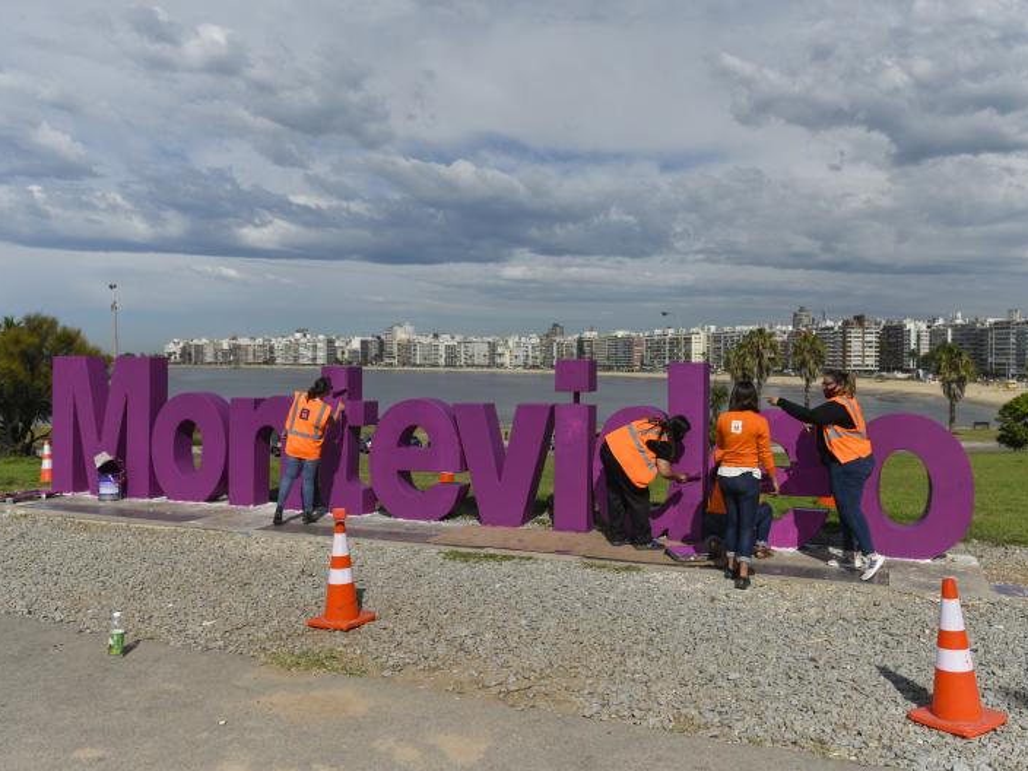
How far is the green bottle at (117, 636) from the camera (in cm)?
603.9
